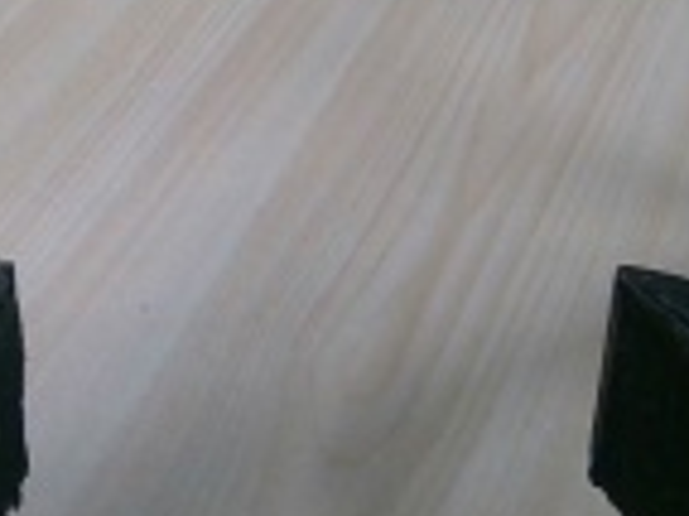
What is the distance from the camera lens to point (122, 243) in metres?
0.209

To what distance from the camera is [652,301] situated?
9.9cm

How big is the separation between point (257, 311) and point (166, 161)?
0.044 meters

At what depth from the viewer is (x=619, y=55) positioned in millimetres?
266

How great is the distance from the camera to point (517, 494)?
18.4 centimetres

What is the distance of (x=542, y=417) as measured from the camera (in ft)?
0.639

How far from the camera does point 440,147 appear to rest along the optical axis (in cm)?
23.7

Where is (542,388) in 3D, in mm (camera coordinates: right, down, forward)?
(36, 24, 199)

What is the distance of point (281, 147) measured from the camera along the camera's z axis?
23.2 cm

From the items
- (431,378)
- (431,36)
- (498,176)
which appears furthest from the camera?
(431,36)

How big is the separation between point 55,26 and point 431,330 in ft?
0.396

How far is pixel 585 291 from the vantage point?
21.5 centimetres

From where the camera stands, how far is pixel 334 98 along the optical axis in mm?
245

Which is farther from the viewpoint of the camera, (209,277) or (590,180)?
(590,180)

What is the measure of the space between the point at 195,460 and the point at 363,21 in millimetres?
130

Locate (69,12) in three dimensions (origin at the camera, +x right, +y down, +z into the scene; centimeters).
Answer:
(-6.8, -6.1, 25.4)

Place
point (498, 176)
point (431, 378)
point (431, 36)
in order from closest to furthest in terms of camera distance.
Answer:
1. point (431, 378)
2. point (498, 176)
3. point (431, 36)

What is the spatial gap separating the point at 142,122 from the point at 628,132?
0.363ft

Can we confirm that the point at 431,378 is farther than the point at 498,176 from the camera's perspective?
No

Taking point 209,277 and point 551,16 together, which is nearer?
point 209,277

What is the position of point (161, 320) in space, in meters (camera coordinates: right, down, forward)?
(-0.035, 0.012, 0.198)

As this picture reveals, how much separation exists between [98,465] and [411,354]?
6.2cm
